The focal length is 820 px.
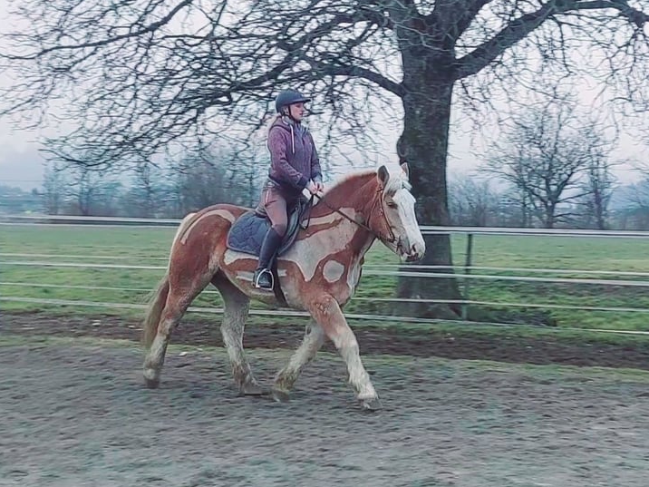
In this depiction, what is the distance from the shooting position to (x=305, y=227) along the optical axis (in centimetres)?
628

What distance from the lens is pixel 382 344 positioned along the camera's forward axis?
8747mm

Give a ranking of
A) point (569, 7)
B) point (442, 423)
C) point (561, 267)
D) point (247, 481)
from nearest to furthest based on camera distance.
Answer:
point (247, 481)
point (442, 423)
point (569, 7)
point (561, 267)

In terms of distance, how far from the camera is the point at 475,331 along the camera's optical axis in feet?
30.6

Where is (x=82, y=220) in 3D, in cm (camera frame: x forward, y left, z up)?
(1045, 311, 29)

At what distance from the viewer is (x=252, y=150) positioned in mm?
9791

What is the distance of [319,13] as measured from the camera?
8582mm

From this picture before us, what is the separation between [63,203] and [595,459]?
27.1 feet

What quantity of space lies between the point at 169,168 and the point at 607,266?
663 cm

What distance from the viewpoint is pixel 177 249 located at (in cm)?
681

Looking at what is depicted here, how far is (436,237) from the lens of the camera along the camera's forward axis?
32.5ft

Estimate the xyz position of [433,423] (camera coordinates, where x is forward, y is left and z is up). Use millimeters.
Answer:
(5666, -757, -1251)

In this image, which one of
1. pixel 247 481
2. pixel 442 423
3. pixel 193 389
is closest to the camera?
pixel 247 481

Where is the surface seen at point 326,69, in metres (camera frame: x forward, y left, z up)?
(8.94, -0.02, 1.91)

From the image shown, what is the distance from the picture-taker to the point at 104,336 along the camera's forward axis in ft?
30.6

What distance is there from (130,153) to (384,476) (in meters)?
6.36

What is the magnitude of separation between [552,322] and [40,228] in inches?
265

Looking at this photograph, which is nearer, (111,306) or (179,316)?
(179,316)

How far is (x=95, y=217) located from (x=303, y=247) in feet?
17.4

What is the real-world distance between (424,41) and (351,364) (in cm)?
378

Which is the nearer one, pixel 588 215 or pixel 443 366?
pixel 443 366

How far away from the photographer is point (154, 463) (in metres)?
4.75

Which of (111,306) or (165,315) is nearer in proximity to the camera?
(165,315)
